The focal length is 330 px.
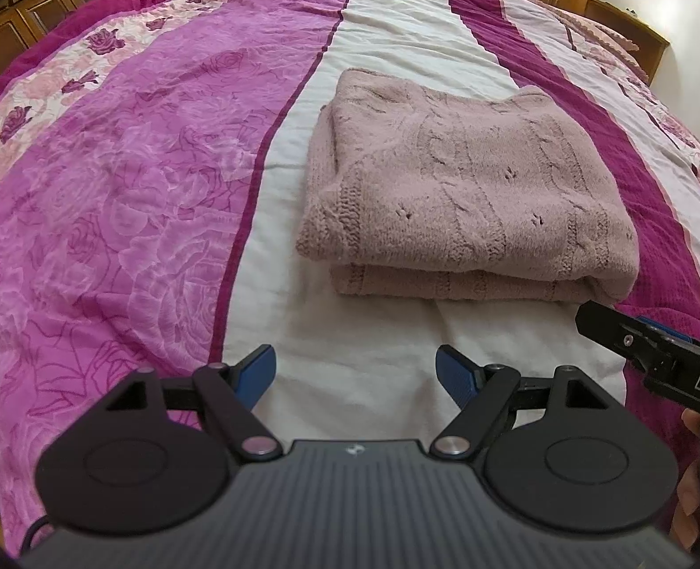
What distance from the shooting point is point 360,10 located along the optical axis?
22.32 inches

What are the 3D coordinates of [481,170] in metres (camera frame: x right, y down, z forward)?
(0.081, -0.070, 0.183)

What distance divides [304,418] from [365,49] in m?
0.490

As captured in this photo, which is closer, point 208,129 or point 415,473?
point 415,473

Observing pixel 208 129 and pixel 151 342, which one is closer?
pixel 151 342

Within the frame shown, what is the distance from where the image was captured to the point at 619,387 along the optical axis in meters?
0.162

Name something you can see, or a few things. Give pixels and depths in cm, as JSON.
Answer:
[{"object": "bed", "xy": [130, 197], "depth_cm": 21.5}, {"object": "pink knit sweater", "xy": [467, 188], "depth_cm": 17.1}]

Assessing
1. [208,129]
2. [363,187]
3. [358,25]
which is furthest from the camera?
[358,25]

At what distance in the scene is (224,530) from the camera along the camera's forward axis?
0.038 metres

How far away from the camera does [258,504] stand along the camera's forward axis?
1.76 inches

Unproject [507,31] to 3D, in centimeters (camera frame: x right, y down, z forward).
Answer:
(41.6, -66.4, 60.0)

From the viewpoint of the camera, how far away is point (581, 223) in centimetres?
15.0

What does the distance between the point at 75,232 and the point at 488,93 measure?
1.577 ft

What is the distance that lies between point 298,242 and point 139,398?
9.1 centimetres

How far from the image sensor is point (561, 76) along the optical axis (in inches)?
17.84

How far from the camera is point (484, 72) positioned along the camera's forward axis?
383 millimetres

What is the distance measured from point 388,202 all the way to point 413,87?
0.178 m

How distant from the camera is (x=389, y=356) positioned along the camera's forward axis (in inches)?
6.75
